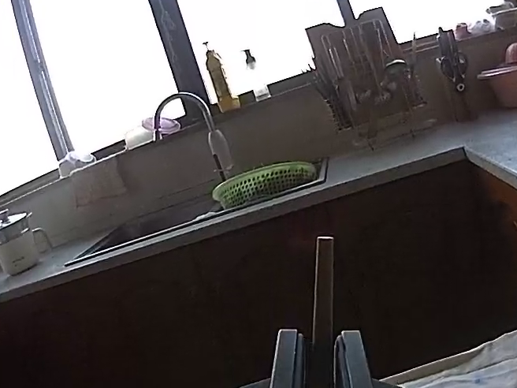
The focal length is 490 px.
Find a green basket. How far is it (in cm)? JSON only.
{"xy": [273, 180], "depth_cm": 117.6}
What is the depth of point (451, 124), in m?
1.30
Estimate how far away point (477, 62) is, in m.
1.43
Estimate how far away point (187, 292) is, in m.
1.15
